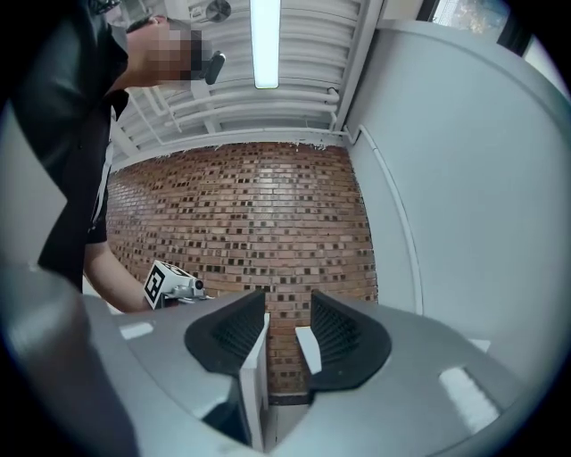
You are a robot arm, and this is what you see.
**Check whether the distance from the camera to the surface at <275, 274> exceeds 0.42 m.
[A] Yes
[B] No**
[A] Yes

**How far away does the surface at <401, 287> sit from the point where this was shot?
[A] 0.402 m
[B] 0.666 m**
[B] 0.666 m

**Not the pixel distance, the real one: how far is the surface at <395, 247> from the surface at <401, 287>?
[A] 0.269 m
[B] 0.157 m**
[A] 0.269 m

